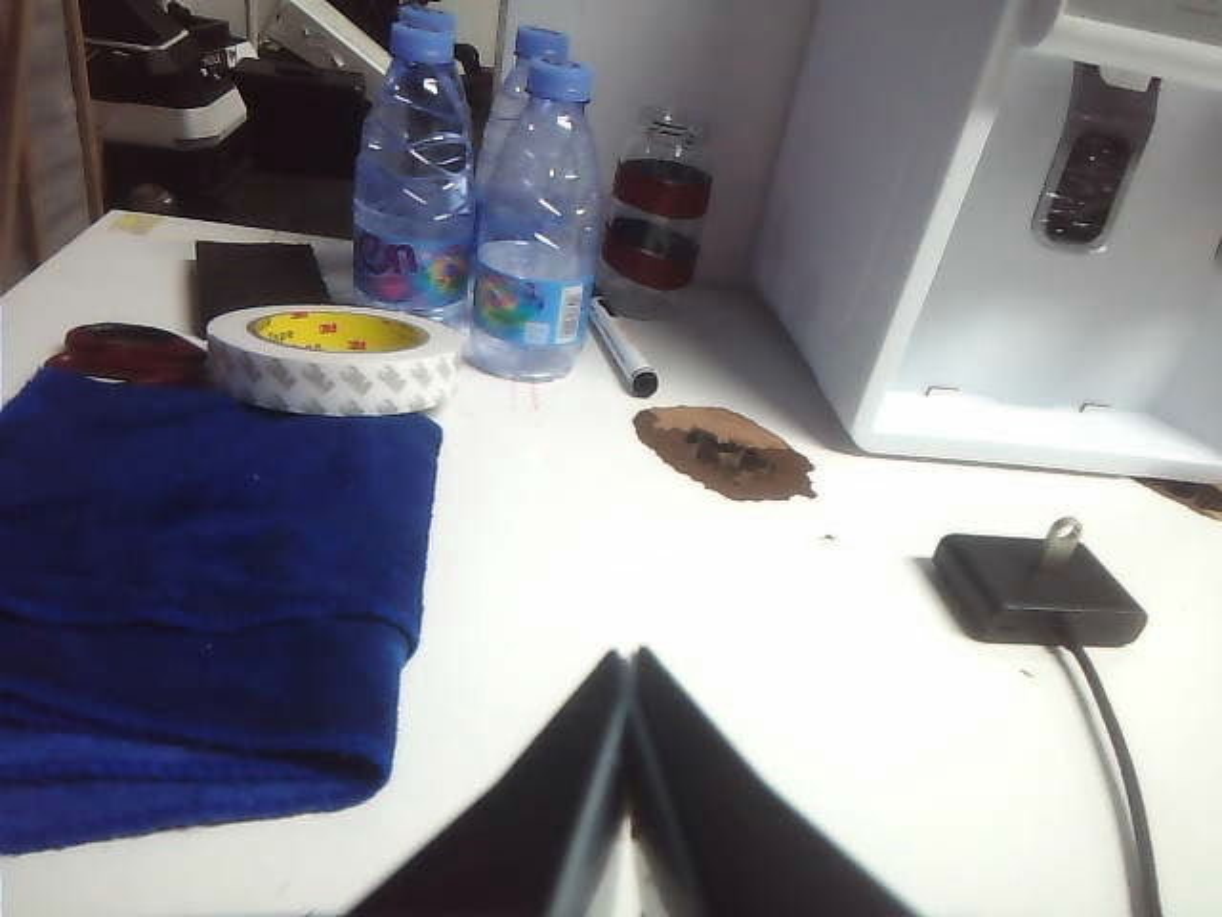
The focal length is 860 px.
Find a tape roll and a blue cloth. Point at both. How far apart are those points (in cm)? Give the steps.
Tape roll: at (340, 362), depth: about 38.8 cm
Blue cloth: at (214, 554), depth: about 28.6 cm
Difference across the image: about 7.5 cm
Depth difference = 38.8 - 28.6 = 10.2 cm
Total distance = sqrt(difference across the image^2 + depth difference^2) = sqrt(7.5^2 + 10.2^2) = 12.7 cm
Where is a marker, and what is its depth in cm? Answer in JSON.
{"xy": [638, 377], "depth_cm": 50.1}
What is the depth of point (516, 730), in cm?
28.6
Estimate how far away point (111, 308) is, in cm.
47.0
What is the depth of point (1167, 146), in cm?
42.9
